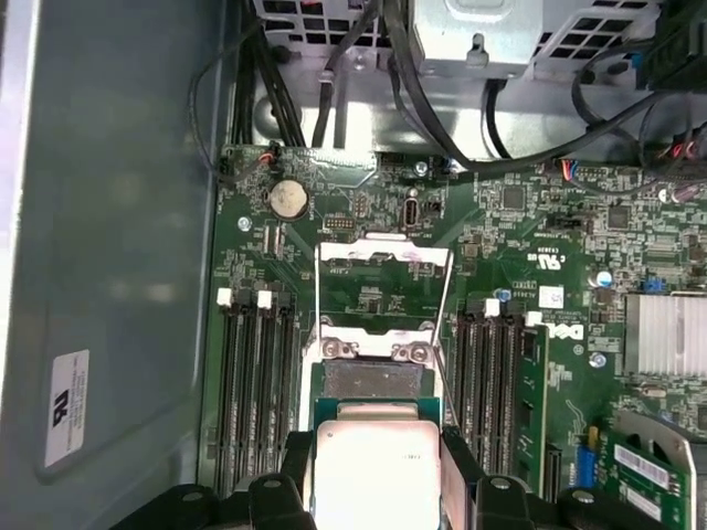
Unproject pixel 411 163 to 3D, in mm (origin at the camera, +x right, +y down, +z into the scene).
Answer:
(33, -58, 241)

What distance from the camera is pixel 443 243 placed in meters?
0.239

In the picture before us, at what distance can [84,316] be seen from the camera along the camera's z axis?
0.130 meters

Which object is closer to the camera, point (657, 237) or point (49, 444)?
point (49, 444)

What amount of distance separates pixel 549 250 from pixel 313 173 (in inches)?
5.34

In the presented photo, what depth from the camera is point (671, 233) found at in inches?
9.39

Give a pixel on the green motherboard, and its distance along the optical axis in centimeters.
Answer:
[530,287], 23.7 centimeters

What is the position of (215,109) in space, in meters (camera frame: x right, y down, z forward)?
(-0.073, -0.087, 0.236)

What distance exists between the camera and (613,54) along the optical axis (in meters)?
0.234

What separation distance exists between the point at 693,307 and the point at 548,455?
109mm

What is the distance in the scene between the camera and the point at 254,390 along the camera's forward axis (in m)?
0.232

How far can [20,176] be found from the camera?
90 millimetres

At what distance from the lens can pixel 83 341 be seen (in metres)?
0.130

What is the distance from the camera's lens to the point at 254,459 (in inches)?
9.05

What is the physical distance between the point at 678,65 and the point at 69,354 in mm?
246

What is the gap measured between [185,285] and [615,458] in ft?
0.720

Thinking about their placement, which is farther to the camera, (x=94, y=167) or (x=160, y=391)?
(x=160, y=391)

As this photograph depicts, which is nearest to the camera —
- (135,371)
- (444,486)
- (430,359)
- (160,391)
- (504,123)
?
(444,486)
